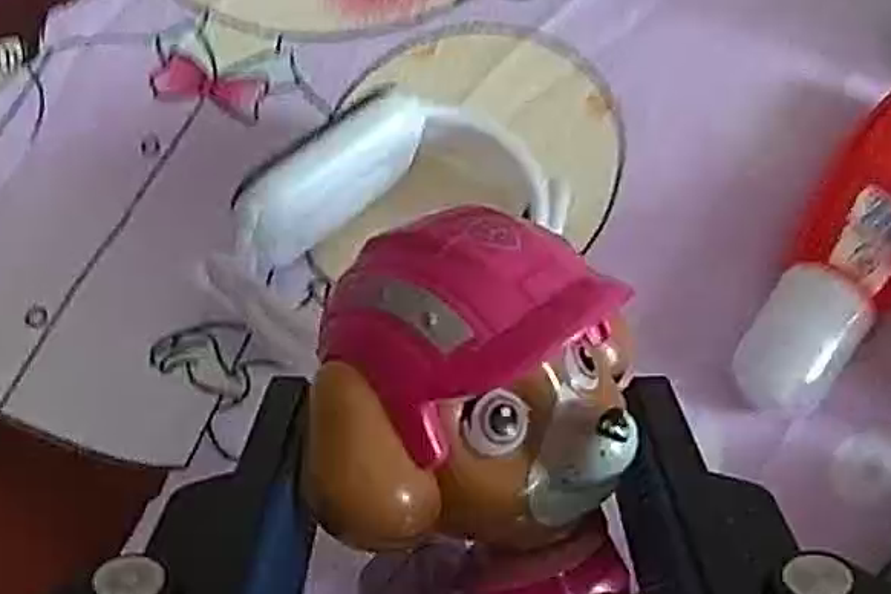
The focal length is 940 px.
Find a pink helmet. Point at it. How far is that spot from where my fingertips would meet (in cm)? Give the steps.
Where the fingertips would meet: pixel (457, 412), depth ≈ 13.1 cm
Pink helmet: pixel (450, 303), depth ≈ 10.2 cm
Ahead = object depth − fingertip depth = 10.2 − 13.1 = -2.9 cm
Right of the fingertips ≈ -0.1 cm
Down from the fingertips ≈ -2.0 cm
Straight-line distance = √(ahead² + right² + down²) = √((-2.9)² + (-0.1)² + (-2.0)²) = 3.5 cm
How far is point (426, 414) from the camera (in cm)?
9.7
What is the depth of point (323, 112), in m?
0.19
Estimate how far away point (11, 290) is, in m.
0.17
